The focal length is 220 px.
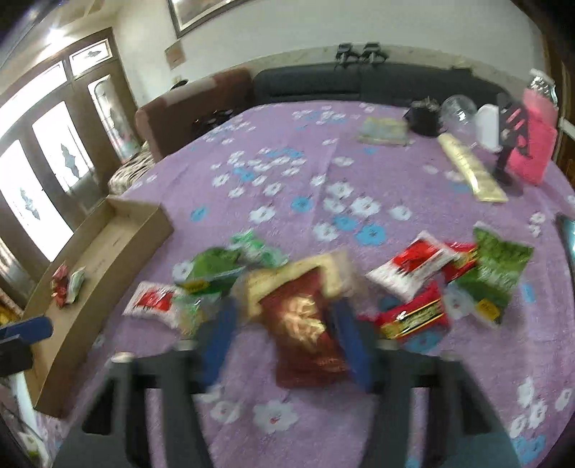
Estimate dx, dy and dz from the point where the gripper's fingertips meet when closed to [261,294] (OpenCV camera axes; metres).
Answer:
(-0.018, -0.002, 0.018)

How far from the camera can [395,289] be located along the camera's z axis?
0.409 feet

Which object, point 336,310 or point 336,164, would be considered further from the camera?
point 336,164

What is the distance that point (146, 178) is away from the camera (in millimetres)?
374

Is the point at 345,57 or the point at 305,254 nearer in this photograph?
the point at 305,254

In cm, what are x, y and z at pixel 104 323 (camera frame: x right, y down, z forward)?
(-19.0, 8.3, 16.1)

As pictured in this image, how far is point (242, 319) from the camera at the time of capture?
0.149 metres

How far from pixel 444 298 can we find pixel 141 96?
11.924 ft

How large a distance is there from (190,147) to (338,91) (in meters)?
1.094

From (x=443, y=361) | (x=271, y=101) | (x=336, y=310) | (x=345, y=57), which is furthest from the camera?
(x=271, y=101)

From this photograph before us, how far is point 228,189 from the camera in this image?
270 millimetres

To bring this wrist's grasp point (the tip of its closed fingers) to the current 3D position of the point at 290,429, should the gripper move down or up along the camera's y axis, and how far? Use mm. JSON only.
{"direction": "down", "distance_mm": 69}

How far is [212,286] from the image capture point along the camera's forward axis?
14.8 centimetres

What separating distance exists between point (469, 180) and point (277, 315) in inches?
10.27

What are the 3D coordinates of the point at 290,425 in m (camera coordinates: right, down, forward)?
(0.002, 0.103, 0.095)

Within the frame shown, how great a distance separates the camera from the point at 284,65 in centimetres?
128.9

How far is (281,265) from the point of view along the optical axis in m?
0.159

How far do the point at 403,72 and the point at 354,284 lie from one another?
136.6 cm

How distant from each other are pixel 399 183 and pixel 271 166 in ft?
0.551

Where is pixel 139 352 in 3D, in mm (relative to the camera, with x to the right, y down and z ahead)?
(-124, 91, 139)

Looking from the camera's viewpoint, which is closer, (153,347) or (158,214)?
(153,347)

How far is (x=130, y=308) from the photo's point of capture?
0.530ft

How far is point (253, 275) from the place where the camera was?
0.522ft

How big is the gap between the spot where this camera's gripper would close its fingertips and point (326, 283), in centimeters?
3.1

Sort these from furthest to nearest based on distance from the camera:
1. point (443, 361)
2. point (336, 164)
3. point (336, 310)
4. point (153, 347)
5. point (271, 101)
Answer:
point (271, 101)
point (336, 164)
point (153, 347)
point (336, 310)
point (443, 361)

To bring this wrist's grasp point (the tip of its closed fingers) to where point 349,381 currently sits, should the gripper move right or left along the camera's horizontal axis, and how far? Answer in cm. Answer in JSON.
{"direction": "right", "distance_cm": 3.6}

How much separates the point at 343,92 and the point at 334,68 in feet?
0.572
